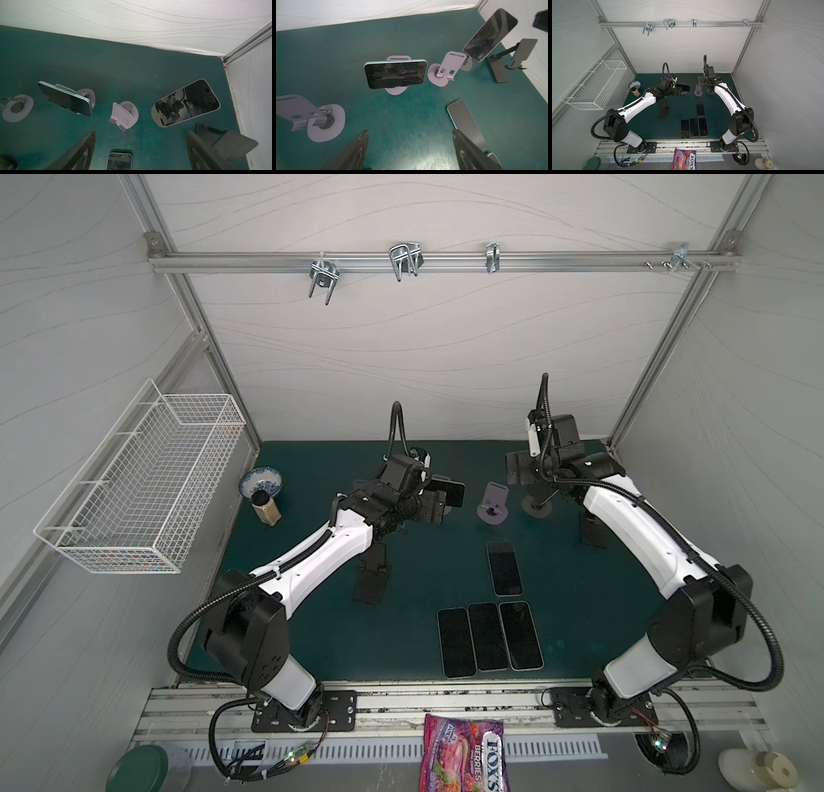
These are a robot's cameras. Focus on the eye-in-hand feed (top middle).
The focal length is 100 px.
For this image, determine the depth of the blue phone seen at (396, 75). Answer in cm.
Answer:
23.6 centimetres
